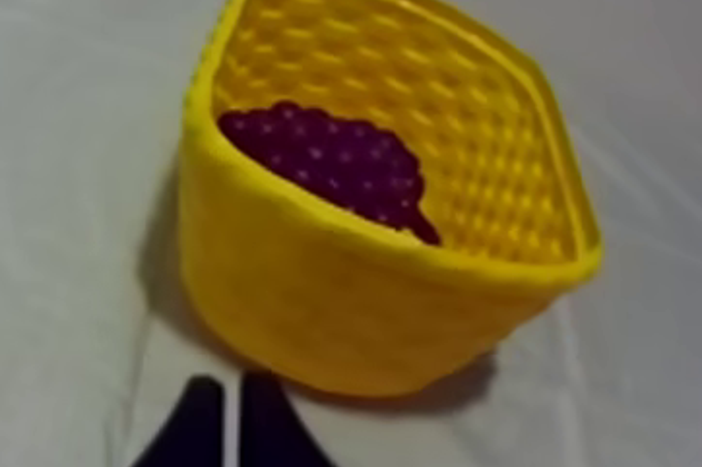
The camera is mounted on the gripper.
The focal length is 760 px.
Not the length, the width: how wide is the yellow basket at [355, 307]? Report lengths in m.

I'd estimate 0.155 meters.

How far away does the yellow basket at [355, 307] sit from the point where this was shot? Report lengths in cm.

Approximately 27.0 centimeters.

